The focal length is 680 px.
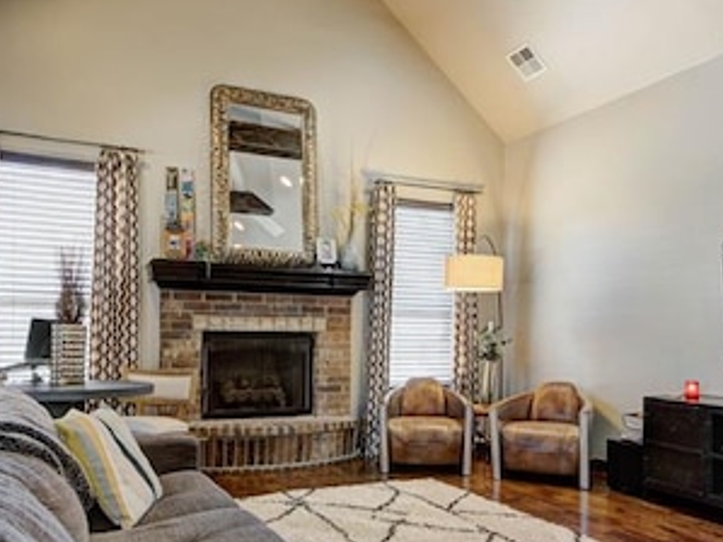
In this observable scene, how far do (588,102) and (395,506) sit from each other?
3496 millimetres

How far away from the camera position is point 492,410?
498 centimetres

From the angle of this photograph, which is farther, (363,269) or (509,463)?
(363,269)

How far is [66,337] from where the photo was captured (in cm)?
348

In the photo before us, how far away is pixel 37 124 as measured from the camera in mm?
4837

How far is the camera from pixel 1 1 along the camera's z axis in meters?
4.87

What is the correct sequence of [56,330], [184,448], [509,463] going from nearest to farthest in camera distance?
[184,448]
[56,330]
[509,463]

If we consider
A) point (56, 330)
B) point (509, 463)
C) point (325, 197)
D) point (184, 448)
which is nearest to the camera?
point (184, 448)

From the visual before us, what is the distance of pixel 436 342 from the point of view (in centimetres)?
601

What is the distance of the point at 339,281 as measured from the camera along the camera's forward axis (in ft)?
17.8

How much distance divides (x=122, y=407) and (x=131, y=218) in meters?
1.33

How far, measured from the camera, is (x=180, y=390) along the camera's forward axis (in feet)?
15.1

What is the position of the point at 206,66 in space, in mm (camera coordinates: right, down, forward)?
(-1176, -1514, 5451)

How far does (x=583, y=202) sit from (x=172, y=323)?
334 centimetres

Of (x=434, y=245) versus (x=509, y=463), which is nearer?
(x=509, y=463)

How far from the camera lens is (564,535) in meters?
3.37

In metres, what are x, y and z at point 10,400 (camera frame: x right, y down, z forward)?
(-1.05, 0.40, 2.02)

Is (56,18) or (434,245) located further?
(434,245)

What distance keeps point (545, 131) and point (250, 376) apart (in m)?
3.25

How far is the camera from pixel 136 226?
4983 millimetres

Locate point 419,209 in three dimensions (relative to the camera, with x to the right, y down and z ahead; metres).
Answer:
(0.51, -0.50, 6.07)

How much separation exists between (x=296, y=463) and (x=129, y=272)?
6.32 ft

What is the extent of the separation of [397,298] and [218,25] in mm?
2573
